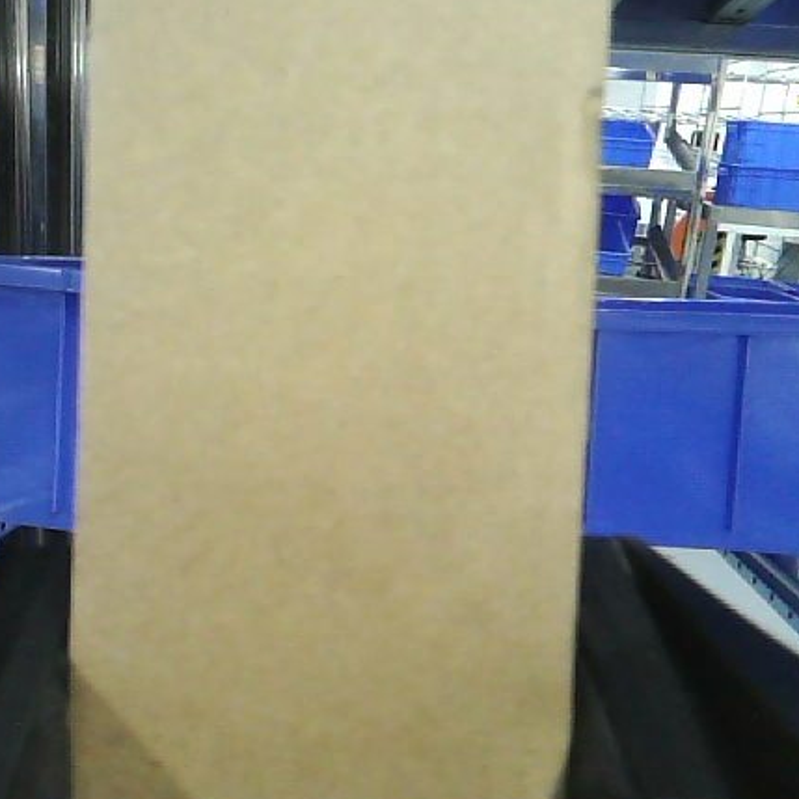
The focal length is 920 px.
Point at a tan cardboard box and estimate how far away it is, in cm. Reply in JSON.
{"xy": [332, 362], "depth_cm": 8.2}
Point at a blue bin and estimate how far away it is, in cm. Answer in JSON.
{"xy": [751, 418], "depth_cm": 63.8}
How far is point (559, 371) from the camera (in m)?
0.081
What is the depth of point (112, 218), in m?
0.083
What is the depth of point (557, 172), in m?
0.080
